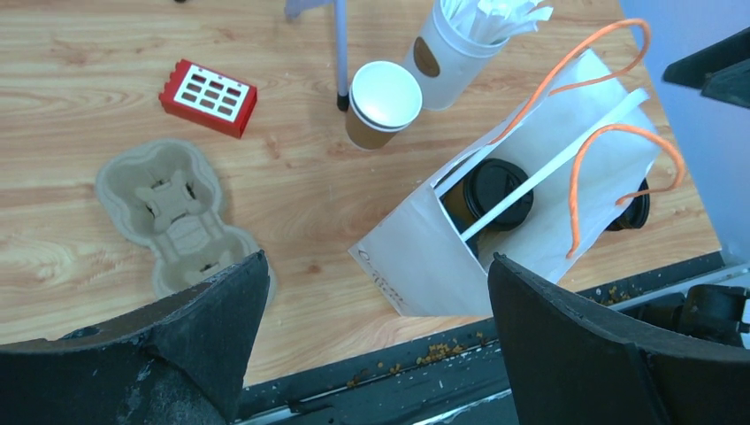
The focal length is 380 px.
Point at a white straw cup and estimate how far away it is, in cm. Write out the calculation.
Location: (446, 59)
Endpoints: (415, 41), (473, 78)
Size in the image = sqrt((473 - 415)^2 + (78 - 41)^2) = 69 px
True size ≈ 9.4 cm
Depth = focal length * true size / size in the image = 380 * 9.4 / 69 = 51.8 cm
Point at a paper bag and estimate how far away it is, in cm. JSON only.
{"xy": [420, 263], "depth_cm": 34.5}
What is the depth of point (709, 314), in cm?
49.3
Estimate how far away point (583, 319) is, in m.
0.09
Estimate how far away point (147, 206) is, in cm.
41.3
